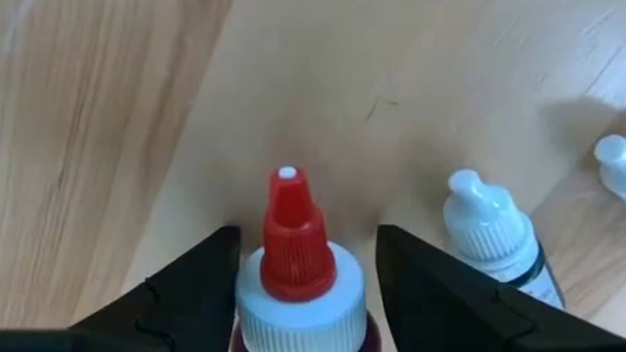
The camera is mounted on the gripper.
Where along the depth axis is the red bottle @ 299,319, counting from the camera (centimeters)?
Estimated at 8.8 centimeters.

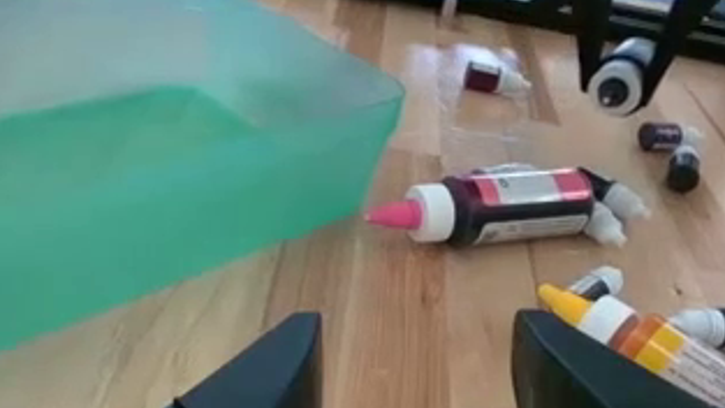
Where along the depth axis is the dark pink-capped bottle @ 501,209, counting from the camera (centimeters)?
Estimated at 37.0 centimeters.

